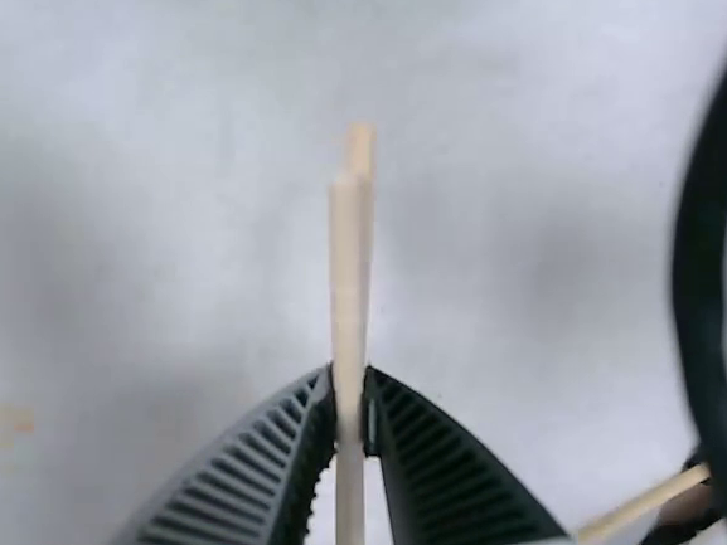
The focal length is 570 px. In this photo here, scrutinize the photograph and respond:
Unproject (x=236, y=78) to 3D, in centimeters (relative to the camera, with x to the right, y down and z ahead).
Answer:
(-2.6, -3.9, 11.6)

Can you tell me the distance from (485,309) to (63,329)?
0.372 ft

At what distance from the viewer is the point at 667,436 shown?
0.761ft

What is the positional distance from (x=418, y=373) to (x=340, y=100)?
9.1 centimetres

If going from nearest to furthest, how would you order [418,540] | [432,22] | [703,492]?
[418,540] → [432,22] → [703,492]

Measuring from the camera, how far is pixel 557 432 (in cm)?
21.3

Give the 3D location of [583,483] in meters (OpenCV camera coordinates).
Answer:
(0.091, 0.087, 0.237)

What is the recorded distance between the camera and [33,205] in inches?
4.78

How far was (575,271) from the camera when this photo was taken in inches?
6.69

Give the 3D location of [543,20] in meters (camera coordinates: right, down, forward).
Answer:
(0.039, -0.054, 0.124)

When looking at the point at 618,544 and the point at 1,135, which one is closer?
the point at 1,135

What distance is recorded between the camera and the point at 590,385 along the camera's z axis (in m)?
0.202

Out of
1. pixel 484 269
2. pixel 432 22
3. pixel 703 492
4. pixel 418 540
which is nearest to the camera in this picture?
pixel 418 540

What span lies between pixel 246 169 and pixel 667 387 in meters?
0.176

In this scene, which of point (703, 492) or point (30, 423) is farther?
point (703, 492)

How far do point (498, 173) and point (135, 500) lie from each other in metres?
0.150

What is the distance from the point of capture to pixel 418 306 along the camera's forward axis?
16.3cm

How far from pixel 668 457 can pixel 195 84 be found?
235 mm

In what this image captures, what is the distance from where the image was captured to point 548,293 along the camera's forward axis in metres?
0.173

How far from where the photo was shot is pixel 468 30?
0.121 meters

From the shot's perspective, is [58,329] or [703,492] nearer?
[58,329]

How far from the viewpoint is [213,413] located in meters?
0.167

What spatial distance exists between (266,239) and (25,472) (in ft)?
0.337
